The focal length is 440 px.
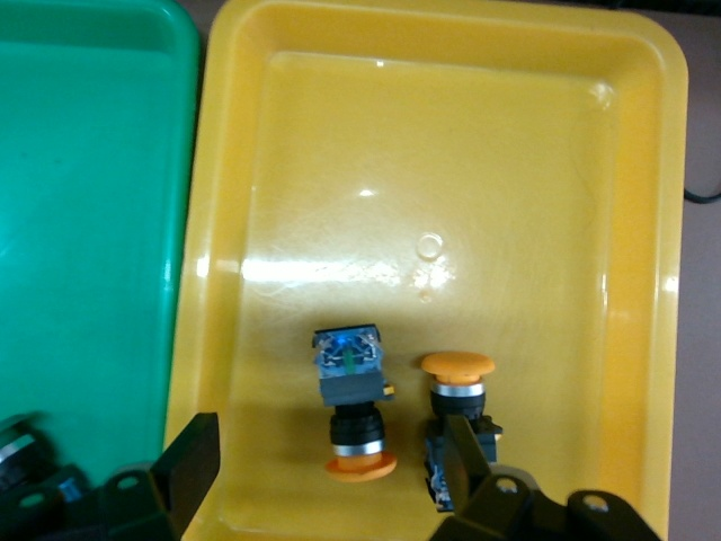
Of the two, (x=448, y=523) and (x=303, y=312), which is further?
(x=303, y=312)

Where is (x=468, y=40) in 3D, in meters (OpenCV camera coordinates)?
(0.060, -0.133, 0.247)

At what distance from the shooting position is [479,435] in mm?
224

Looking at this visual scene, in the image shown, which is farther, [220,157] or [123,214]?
[123,214]

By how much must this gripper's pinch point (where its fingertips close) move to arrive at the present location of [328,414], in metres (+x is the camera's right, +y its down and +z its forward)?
(-0.009, 0.022, 0.087)

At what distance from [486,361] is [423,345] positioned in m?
0.037

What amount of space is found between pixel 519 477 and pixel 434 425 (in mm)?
137

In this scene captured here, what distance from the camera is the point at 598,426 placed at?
25.4 cm

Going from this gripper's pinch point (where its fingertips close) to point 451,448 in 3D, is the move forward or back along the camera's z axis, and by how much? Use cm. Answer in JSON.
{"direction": "back", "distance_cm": 2.8}

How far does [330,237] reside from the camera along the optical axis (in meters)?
0.257

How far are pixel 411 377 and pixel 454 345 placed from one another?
0.102 ft

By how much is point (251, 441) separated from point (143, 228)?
13.9 cm

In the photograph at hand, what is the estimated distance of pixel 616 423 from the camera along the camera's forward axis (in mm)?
247

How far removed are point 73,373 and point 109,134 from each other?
14.1cm

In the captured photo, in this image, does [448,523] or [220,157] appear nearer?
[448,523]

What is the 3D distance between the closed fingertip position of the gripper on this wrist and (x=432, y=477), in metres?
0.100

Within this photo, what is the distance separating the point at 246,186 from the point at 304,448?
0.506 ft

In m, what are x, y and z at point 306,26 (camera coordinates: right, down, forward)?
(-0.032, -0.140, 0.247)

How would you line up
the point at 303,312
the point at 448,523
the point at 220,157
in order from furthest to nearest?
the point at 303,312 > the point at 220,157 > the point at 448,523

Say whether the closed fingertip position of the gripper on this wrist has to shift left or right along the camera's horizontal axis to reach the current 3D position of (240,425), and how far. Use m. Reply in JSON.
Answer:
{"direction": "left", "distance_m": 0.060}

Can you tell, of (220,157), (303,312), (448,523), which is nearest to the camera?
(448,523)

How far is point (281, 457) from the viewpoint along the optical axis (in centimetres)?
24.9

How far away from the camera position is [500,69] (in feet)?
0.872

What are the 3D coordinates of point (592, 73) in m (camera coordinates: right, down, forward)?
(0.139, -0.121, 0.263)

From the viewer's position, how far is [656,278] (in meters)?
0.235

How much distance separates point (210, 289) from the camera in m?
0.229

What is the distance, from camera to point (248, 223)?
0.255m
